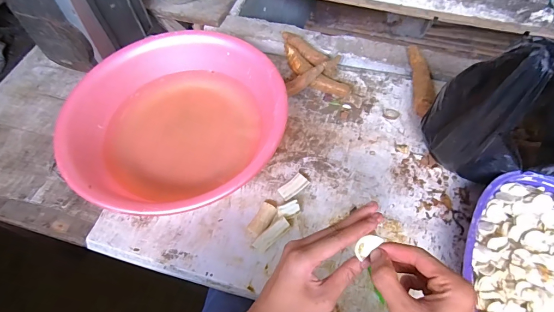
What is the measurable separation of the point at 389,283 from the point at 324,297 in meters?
0.065

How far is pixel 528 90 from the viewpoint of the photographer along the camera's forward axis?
1.237ft

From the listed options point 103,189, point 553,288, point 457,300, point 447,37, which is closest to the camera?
point 457,300

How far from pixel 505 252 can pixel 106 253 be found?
664mm

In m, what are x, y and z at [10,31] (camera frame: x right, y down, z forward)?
(-1.483, -0.689, 1.782)

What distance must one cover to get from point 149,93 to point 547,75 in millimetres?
680

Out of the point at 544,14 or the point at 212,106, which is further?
the point at 544,14

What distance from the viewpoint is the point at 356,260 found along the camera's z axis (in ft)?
1.061

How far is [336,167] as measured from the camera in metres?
0.641

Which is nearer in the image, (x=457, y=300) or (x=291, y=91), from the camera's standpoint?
(x=457, y=300)

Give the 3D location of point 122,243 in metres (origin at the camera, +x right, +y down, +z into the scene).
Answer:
(-0.281, 0.159, 0.583)

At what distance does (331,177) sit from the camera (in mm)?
631

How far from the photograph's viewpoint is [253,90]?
0.685 m

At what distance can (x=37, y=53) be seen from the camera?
0.860 meters

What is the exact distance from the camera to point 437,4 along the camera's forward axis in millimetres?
817

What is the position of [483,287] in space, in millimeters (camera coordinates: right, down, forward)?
(295, 187, 458)

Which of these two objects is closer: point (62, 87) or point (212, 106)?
point (212, 106)

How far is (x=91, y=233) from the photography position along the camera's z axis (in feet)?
1.933

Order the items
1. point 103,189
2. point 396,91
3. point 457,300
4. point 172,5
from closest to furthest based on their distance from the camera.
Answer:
1. point 457,300
2. point 103,189
3. point 396,91
4. point 172,5

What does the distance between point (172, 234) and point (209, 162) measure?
0.514 ft

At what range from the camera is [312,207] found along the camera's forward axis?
1.973 feet

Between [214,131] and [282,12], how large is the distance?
74.3 cm

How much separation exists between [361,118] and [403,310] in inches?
19.18
